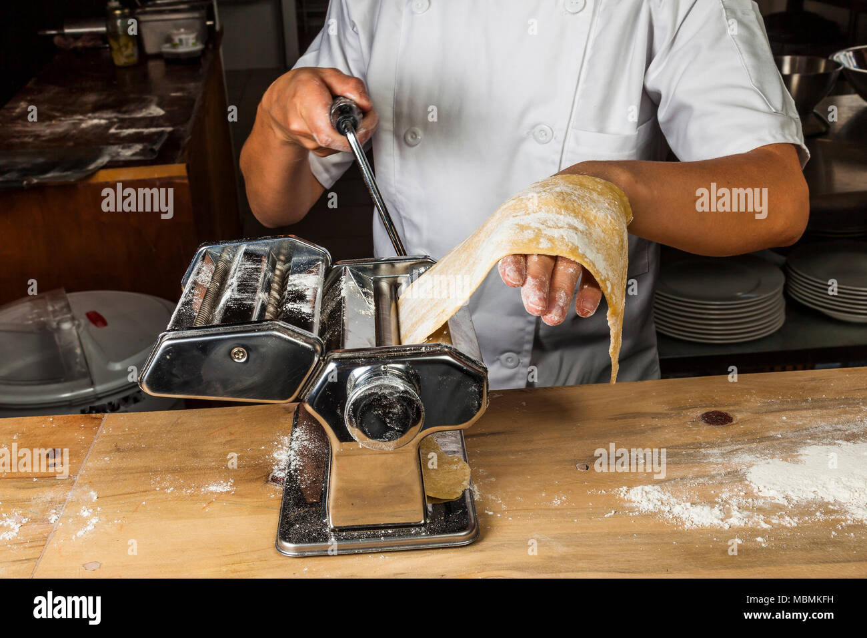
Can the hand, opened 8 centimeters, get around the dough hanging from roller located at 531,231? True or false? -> false
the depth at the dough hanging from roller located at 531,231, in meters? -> 0.819 meters
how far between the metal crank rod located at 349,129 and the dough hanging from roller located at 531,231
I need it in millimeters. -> 227 millimeters
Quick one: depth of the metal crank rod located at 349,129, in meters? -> 0.969 meters
